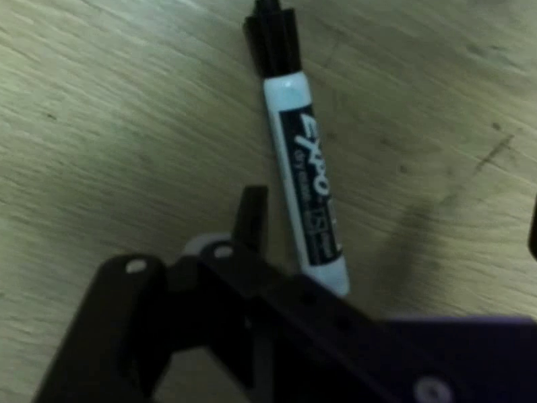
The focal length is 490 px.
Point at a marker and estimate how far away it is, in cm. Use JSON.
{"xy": [304, 177], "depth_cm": 20.2}
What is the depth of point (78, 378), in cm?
7.9
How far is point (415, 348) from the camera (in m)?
0.078
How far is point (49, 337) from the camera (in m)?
0.212
